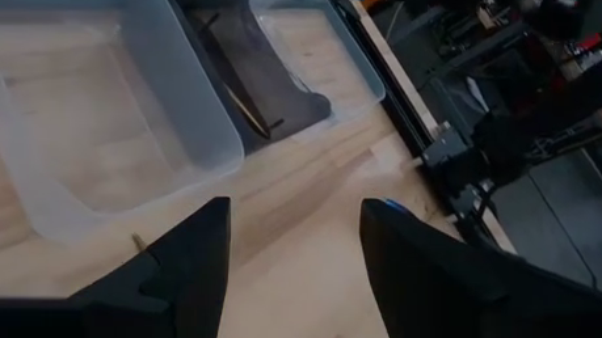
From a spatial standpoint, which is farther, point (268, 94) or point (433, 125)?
point (433, 125)

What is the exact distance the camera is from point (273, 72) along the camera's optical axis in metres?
0.462

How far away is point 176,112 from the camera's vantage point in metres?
0.359

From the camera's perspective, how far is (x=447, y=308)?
0.231 feet

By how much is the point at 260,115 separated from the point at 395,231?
0.398 m

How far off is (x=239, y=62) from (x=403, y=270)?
42.9 cm

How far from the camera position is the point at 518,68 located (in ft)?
10.215

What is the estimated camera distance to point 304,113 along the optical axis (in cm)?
44.6

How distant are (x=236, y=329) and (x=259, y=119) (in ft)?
0.729

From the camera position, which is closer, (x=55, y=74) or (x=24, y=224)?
(x=24, y=224)

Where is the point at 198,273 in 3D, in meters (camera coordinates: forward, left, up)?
(0.071, 0.017, -0.017)

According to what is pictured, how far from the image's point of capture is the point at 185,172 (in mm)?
369

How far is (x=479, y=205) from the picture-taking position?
744 millimetres

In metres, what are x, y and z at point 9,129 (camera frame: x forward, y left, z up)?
(0.240, 0.177, 0.024)

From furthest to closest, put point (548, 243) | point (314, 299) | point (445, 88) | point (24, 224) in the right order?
point (548, 243) > point (445, 88) > point (314, 299) > point (24, 224)

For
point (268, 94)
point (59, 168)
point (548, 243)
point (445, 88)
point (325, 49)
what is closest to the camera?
point (59, 168)

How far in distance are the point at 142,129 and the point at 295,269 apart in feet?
0.652

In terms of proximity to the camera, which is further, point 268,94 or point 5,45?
point 268,94

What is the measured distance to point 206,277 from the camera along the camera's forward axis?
7.7cm

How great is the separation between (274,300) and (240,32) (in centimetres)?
29.4

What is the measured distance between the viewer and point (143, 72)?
1.211 ft

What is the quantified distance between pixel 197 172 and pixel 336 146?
0.816 feet

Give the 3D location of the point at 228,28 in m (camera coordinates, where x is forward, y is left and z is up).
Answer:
(0.479, 0.084, 0.164)
